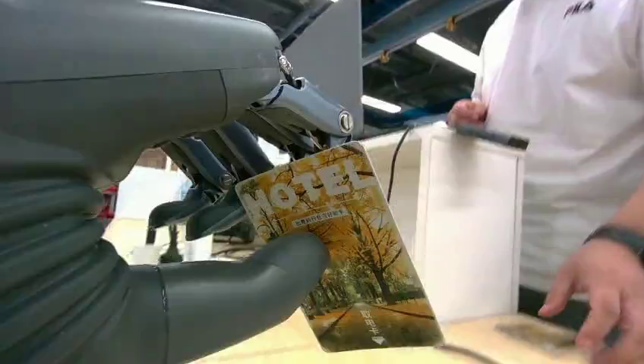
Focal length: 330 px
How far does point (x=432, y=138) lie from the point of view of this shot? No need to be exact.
~0.40 m
